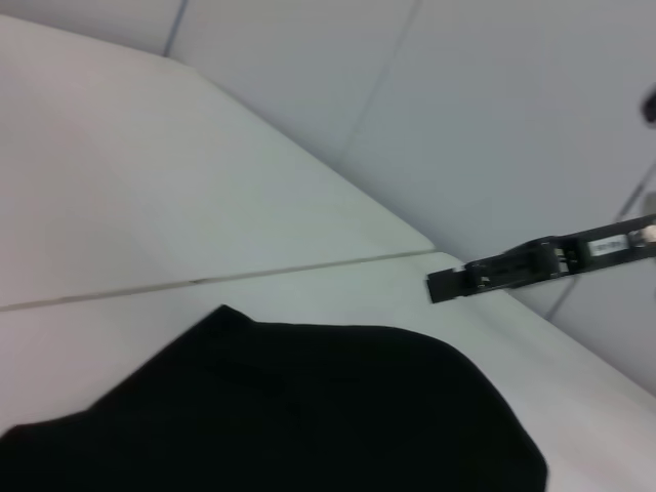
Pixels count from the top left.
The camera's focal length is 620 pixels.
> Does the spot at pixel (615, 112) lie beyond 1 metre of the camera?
No
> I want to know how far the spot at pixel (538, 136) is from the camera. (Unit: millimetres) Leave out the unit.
778
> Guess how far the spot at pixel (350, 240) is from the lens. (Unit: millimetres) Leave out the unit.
689
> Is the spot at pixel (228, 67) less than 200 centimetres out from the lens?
Yes
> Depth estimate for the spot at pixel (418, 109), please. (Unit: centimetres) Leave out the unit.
85.4
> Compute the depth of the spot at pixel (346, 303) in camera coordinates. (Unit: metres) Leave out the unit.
0.549
